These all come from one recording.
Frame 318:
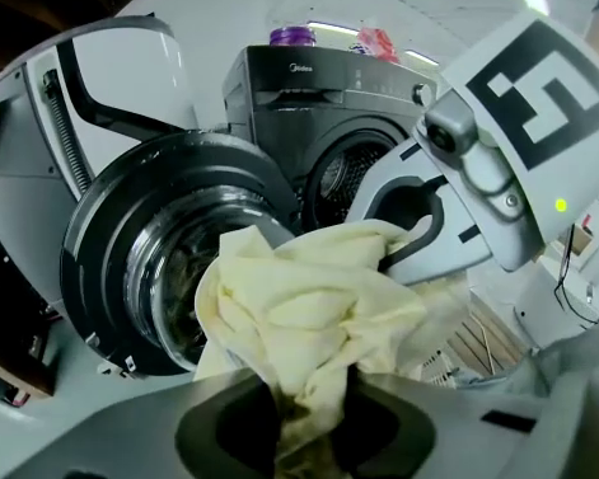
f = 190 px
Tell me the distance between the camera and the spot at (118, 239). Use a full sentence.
The camera is separated from the spot at (118, 239) by 7.0 inches.

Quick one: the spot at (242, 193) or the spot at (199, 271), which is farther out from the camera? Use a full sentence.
For the spot at (199, 271) versus the spot at (242, 193), the deeper object is the spot at (242, 193).

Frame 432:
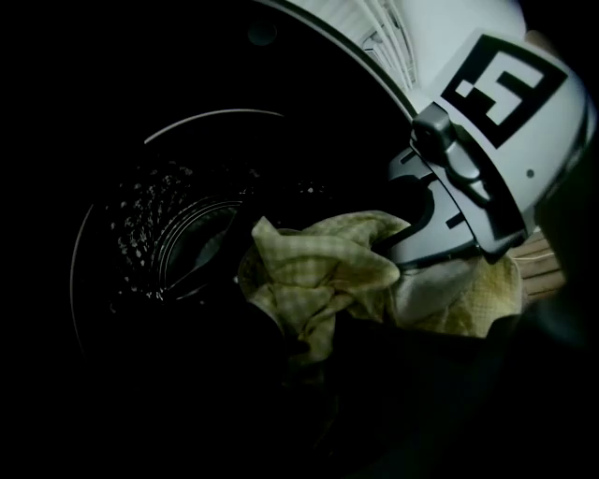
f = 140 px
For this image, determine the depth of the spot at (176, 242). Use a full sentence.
The photo places the spot at (176, 242) at a depth of 12.0 inches.

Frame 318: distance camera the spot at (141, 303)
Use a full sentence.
The photo places the spot at (141, 303) at a depth of 7.7 inches.

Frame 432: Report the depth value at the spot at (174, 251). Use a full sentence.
Seen from the camera, the spot at (174, 251) lies at a depth of 11.7 inches.

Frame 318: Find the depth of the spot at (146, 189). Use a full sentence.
Seen from the camera, the spot at (146, 189) lies at a depth of 7.6 inches.

